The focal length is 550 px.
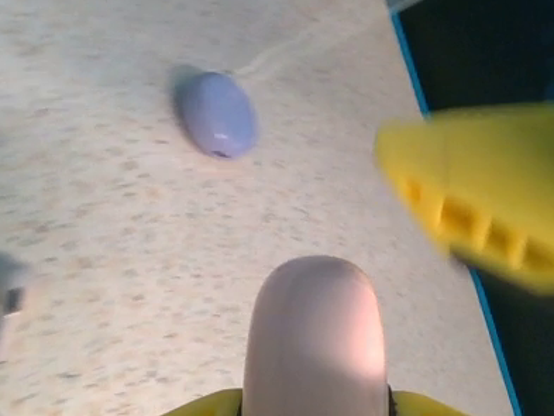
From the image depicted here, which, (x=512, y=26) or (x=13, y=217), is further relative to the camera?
(x=512, y=26)

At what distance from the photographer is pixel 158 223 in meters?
0.26

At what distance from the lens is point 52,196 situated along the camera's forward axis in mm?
217

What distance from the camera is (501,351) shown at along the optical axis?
2.162ft

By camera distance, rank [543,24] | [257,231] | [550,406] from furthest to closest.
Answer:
1. [543,24]
2. [550,406]
3. [257,231]

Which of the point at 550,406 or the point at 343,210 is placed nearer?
the point at 343,210

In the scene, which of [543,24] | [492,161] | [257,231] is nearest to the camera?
[492,161]

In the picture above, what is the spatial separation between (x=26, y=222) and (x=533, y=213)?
170mm

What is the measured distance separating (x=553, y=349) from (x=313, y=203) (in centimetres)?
43.5

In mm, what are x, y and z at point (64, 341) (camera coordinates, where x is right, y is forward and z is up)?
(-76, 200, -48)

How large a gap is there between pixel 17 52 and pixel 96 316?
4.33 inches

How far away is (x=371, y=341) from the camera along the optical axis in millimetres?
75

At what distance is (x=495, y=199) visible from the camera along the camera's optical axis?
0.447 ft

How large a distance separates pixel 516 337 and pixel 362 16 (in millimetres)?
431

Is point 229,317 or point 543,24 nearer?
point 229,317

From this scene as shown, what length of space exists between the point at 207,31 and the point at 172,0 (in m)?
0.03

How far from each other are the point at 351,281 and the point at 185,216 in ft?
0.66

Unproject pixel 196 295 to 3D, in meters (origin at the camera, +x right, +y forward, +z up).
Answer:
(-0.038, 0.261, -0.041)

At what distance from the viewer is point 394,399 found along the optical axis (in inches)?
3.21

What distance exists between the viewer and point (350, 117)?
48.9 cm

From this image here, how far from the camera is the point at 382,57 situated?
2.070ft

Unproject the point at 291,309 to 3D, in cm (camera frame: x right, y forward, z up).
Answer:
(0.2, 7.5, -1.4)

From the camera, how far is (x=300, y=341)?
0.235 ft
